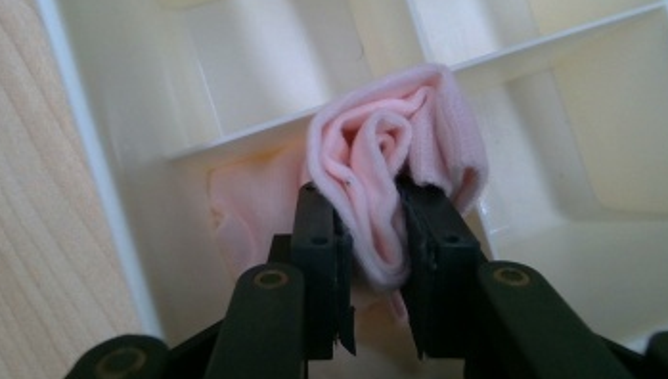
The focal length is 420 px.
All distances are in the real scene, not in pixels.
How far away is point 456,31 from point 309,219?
4.07 inches

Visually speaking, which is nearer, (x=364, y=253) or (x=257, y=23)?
(x=364, y=253)

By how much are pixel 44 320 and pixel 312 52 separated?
0.413 ft

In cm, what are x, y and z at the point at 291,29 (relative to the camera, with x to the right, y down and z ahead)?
(-1.5, -5.6, 14.4)

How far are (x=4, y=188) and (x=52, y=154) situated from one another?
0.061 feet

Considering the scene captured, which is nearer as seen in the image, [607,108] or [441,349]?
[441,349]

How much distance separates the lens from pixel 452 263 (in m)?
0.073

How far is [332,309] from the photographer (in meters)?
0.076

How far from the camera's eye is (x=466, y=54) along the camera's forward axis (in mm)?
149

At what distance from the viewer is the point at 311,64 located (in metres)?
0.144

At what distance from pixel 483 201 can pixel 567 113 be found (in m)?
0.044

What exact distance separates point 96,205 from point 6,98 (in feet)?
0.153

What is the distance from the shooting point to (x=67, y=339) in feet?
0.444

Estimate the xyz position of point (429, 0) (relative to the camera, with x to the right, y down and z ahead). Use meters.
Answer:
(0.035, -0.068, 0.148)

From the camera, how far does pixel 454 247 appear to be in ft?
0.237

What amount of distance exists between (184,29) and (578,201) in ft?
0.496

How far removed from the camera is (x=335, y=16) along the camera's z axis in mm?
145

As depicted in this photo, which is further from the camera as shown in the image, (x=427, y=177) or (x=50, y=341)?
(x=50, y=341)

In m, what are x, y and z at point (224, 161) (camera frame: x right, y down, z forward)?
(-0.031, -0.008, 0.119)

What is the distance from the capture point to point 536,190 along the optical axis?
0.148 m

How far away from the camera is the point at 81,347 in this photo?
0.446ft
